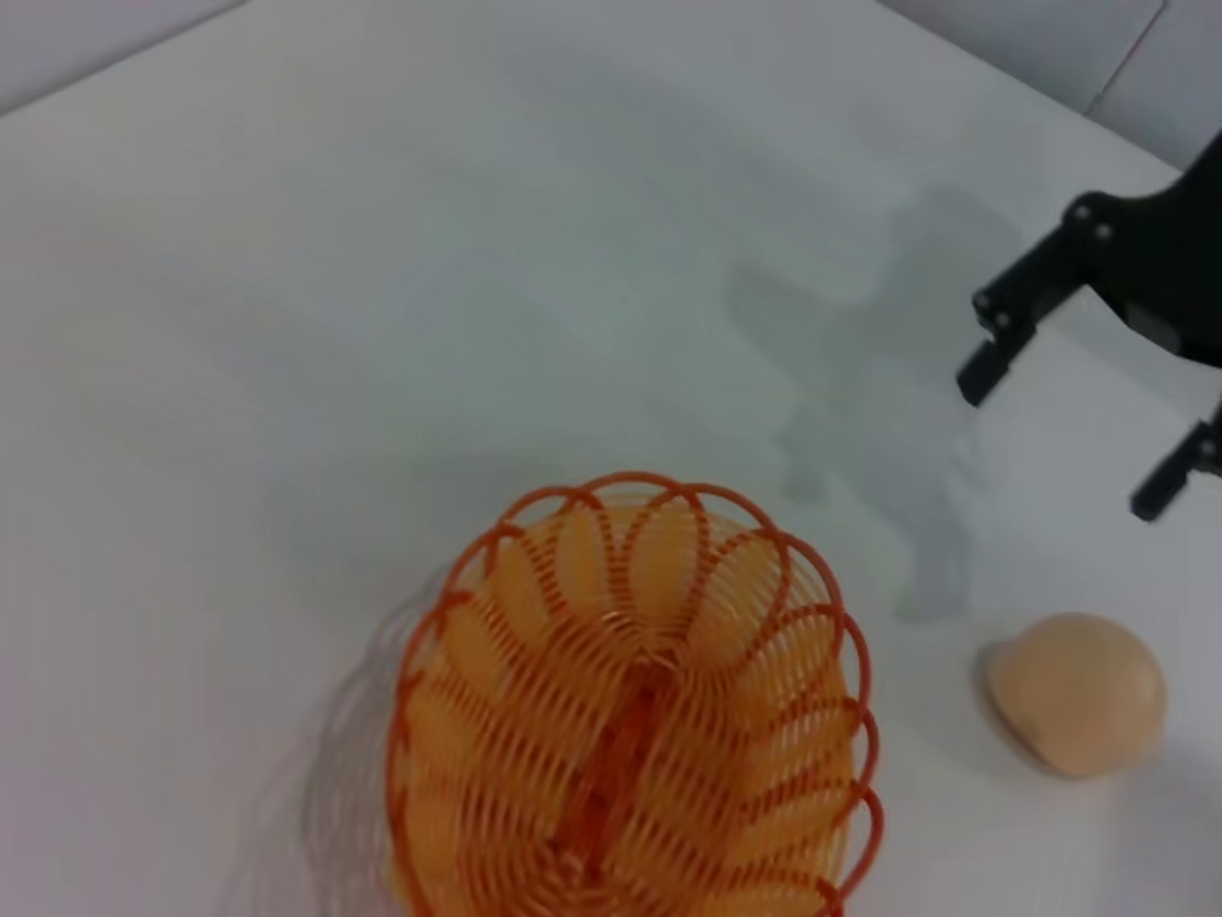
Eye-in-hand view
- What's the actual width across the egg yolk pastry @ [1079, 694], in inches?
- Approximately 2.3 in
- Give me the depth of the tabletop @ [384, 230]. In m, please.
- Approximately 0.486 m
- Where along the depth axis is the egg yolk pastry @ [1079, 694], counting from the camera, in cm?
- Approximately 39.3 cm
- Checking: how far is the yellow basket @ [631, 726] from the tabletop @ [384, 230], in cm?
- Approximately 24.5 cm
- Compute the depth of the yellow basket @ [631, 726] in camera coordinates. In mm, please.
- Approximately 347 mm
